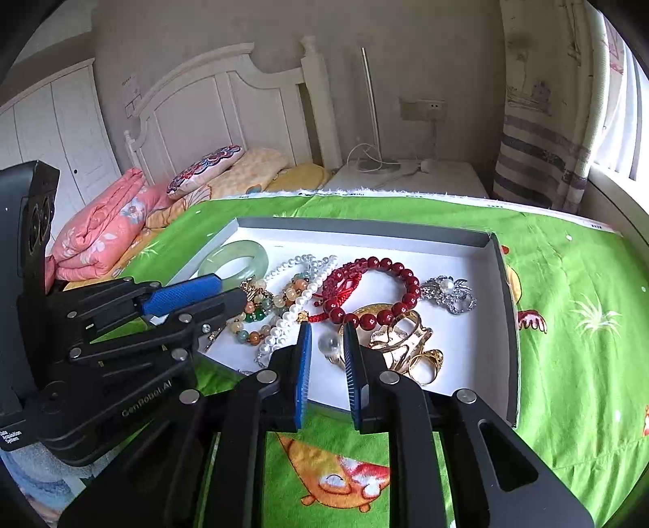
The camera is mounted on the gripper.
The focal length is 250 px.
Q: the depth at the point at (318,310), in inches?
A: 7.7 inches
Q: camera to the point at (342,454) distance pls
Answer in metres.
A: 0.112 metres
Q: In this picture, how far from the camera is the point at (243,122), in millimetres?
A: 953 millimetres
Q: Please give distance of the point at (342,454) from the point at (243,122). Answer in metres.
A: 1.199 metres
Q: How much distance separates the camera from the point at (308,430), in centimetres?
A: 12.7 centimetres
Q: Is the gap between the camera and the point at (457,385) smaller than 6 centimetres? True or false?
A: False
